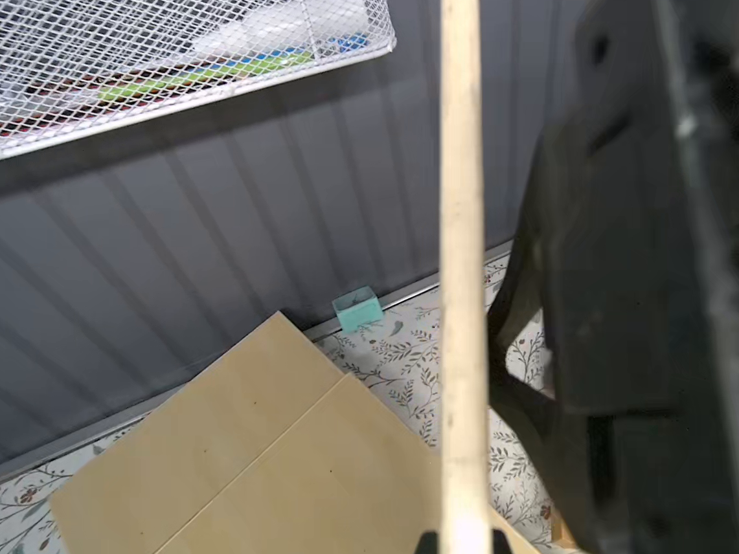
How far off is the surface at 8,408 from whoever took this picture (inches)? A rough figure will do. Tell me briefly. Roughly 24 inches from the viewpoint.
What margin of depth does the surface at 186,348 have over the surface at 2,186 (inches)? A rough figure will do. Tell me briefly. Something like 7 inches.
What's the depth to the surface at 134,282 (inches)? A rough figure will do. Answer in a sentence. I'd say 22 inches.
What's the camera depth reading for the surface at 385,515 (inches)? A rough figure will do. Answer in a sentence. That's 16 inches.
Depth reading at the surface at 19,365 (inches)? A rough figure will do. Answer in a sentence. The surface at 19,365 sits about 22 inches away.
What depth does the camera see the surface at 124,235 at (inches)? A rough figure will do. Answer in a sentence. I'd estimate 20 inches.
